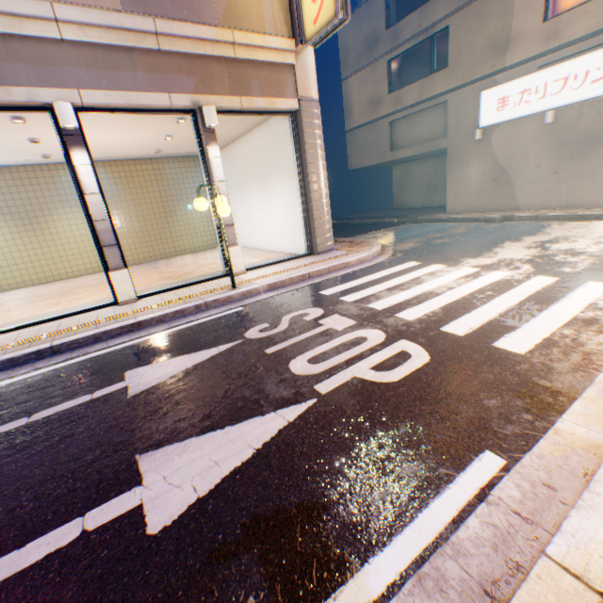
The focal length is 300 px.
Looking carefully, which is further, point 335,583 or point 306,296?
point 306,296

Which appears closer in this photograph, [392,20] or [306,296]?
[306,296]

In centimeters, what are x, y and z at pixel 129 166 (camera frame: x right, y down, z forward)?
(-737, -579, 1292)

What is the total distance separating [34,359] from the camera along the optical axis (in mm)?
5215

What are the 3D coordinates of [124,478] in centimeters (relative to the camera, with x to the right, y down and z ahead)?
(-151, 151, 258)

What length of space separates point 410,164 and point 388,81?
6465mm

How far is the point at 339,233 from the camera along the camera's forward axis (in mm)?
16516

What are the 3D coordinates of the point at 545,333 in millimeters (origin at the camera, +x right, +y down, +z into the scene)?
(3142, 406, 3875)

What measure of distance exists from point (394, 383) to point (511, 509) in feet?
4.88

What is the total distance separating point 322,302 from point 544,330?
3524 mm

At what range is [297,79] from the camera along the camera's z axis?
8.40 metres

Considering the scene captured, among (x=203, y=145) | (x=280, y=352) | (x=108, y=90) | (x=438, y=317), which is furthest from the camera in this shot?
(x=203, y=145)

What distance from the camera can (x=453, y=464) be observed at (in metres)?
2.28

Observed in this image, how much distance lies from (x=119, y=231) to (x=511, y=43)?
18.0 m

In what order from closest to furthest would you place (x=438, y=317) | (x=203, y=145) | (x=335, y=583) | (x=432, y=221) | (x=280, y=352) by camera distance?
1. (x=335, y=583)
2. (x=280, y=352)
3. (x=438, y=317)
4. (x=203, y=145)
5. (x=432, y=221)

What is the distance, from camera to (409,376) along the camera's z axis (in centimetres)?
340

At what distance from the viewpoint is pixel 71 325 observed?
6.29 metres

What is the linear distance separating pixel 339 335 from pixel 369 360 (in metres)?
0.86

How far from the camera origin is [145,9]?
6230 mm

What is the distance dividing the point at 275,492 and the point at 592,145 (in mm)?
15724

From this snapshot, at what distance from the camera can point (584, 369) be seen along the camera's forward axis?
3100 mm

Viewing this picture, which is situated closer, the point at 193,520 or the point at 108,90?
the point at 193,520

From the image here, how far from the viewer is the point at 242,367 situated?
4.09m
